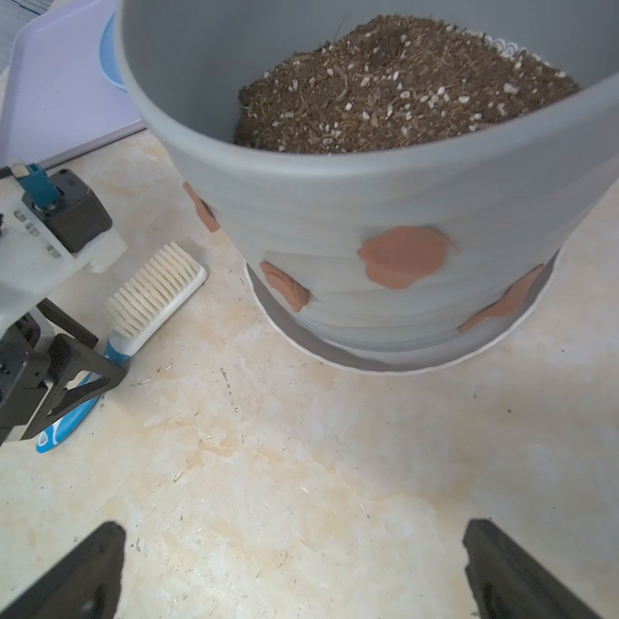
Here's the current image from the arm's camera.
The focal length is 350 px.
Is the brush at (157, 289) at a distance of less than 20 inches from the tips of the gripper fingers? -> Yep.
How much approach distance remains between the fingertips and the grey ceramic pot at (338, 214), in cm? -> 2.6 centimetres.
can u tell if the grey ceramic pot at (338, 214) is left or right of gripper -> Right.
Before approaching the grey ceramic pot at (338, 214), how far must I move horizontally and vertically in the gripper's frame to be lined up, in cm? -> Right by 1.0 centimetres, then up by 7.2 centimetres.
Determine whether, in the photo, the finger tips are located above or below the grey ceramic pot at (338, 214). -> Below.
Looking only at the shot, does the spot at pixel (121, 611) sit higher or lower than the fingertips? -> Lower.
